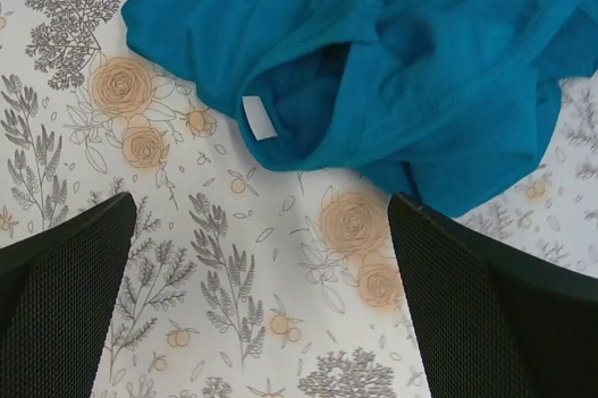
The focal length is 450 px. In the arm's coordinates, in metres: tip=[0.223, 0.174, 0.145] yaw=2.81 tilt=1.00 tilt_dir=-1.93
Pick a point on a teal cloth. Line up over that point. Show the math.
Teal cloth: pixel (406, 47)
Spot straight below the gripper: (252, 203)
Error right in the picture ≈ 0.073 m
Error up in the picture ≈ 0.077 m
Picture right, in the arm's axes = (cos(yaw), sin(yaw)) = (cos(2.81), sin(2.81)) = (-0.946, 0.326)
Picture up, in the arm's axes = (-sin(yaw), cos(yaw)) = (-0.326, -0.946)
Move = error right × picture right + error up × picture up = 0.073 × (-0.946, 0.326) + 0.077 × (-0.326, -0.946) = (-0.094, -0.049) m
New position = tip + move = (0.223, 0.174) + (-0.094, -0.049) = (0.129, 0.125) m
Length of the move = √((-0.094)² + (-0.049)²) = 0.106 m
Lined up already (within 0.02 m)? 0.106 ≥ 0.02, so no
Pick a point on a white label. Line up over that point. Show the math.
White label: pixel (260, 124)
Spot straight below the gripper: (252, 203)
Error right in the picture ≈ 0.003 m
Error up in the picture ≈ 0.044 m
Picture right, in the arm's axes = (cos(yaw), sin(yaw)) = (cos(2.81), sin(2.81)) = (-0.946, 0.326)
Picture up, in the arm's axes = (-sin(yaw), cos(yaw)) = (-0.326, -0.946)
Move = error right × picture right + error up × picture up = 0.003 × (-0.946, 0.326) + 0.044 × (-0.326, -0.946) = (-0.017, -0.041) m
New position = tip + move = (0.223, 0.174) + (-0.017, -0.041) = (0.206, 0.133) m
Length of the move = √((-0.017)² + (-0.041)²) = 0.044 m
Lined up already (within 0.02 m)? 0.044 ≥ 0.02, so no
